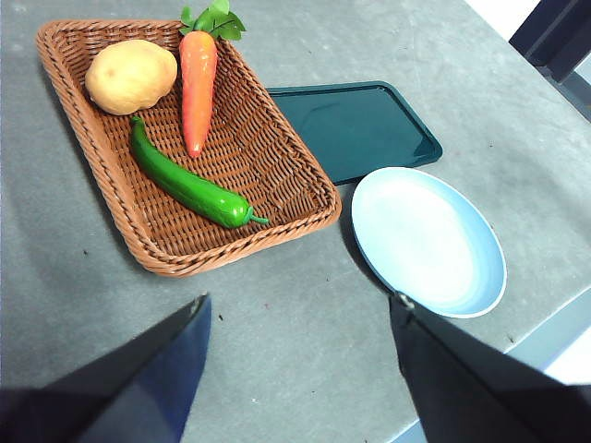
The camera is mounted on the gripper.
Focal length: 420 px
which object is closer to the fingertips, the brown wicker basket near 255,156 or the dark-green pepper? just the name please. dark-green pepper
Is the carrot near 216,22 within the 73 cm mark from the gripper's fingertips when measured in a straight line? yes
